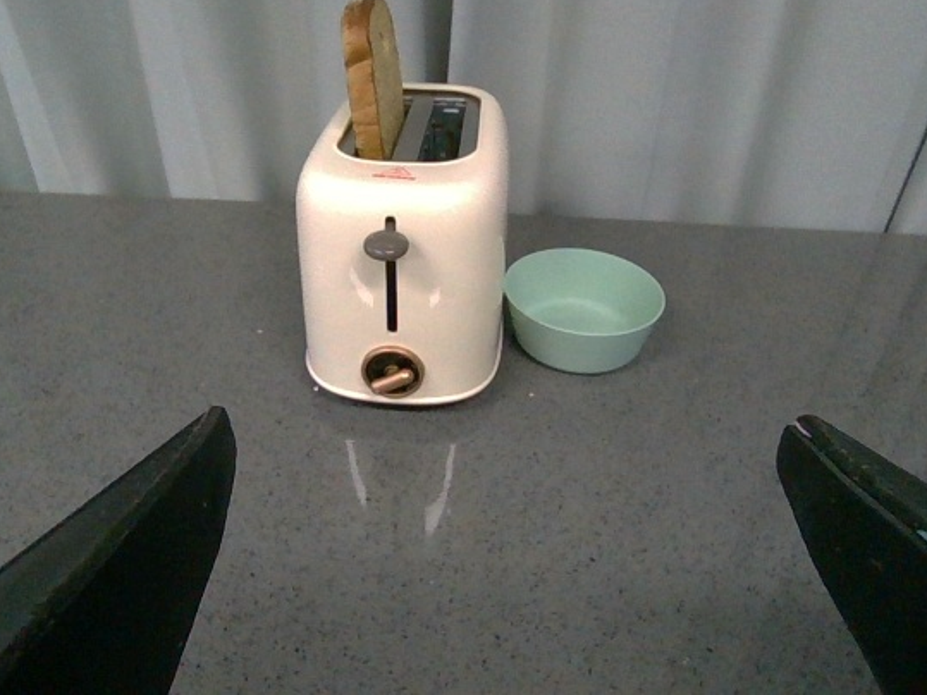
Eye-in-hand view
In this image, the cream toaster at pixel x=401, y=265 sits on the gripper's left.
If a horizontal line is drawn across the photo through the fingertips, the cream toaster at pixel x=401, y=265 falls above it.
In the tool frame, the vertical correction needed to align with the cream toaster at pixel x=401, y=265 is 0.112 meters down.
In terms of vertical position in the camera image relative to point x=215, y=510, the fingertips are further up.
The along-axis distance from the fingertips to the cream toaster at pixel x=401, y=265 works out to 0.265 meters.
